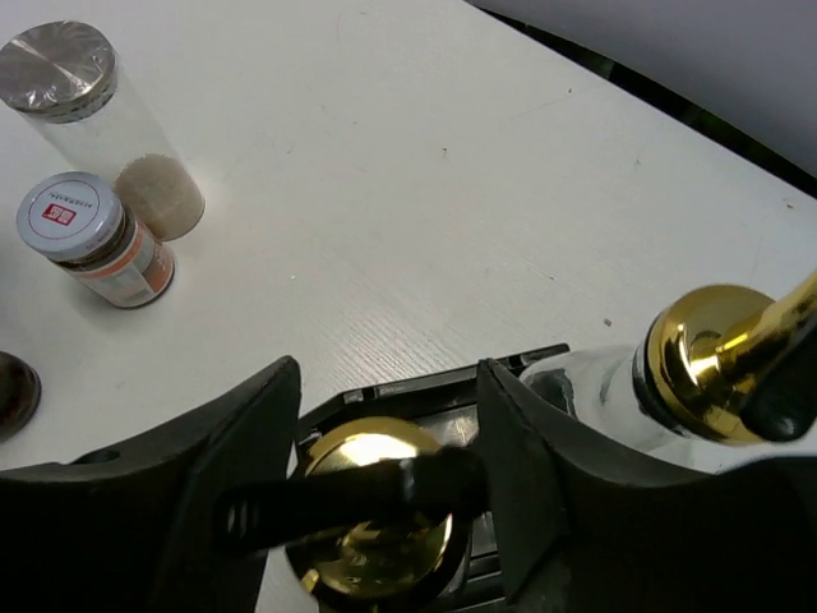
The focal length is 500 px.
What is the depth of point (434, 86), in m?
0.48
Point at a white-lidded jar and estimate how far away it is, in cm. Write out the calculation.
Pixel: (72, 217)
Opposite edges: (66, 271), (128, 210)
Size in the image = sqrt((128 - 66)^2 + (271 - 210)^2) = 87 px
True size ≈ 5.7 cm
Distance = focal length * true size / size in the image = 500 * 5.7 / 87 = 32.8 cm
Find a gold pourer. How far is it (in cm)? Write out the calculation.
Pixel: (724, 337)
Opposite edges: (726, 285), (748, 443)
Size in the image = sqrt((748 - 726)^2 + (443 - 285)^2) = 160 px
True size ≈ 3.5 cm
Distance = focal length * true size / size in the image = 500 * 3.5 / 160 = 10.9 cm
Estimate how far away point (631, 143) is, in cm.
45.5
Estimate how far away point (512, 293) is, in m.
0.40
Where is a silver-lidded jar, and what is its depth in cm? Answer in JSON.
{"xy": [64, 79], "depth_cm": 28.3}
